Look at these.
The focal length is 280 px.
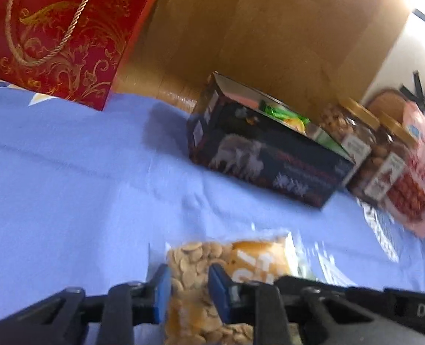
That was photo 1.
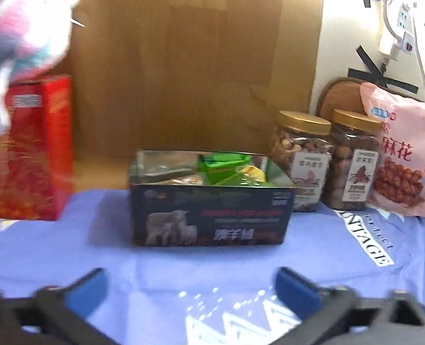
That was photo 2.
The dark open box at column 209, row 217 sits 317 mm from the camera.
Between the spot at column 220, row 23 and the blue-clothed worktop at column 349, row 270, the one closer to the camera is the blue-clothed worktop at column 349, row 270.
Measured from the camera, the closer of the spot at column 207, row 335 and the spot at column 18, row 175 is the spot at column 207, row 335.
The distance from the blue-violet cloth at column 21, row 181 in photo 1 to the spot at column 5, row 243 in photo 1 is 56 mm.
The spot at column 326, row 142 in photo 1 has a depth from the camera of 402 mm.
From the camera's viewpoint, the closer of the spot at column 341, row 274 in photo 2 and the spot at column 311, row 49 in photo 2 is the spot at column 341, row 274 in photo 2.
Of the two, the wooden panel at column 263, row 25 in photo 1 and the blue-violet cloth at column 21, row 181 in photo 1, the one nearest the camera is the blue-violet cloth.
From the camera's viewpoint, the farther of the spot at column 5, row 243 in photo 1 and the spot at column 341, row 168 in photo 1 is the spot at column 341, row 168 in photo 1.
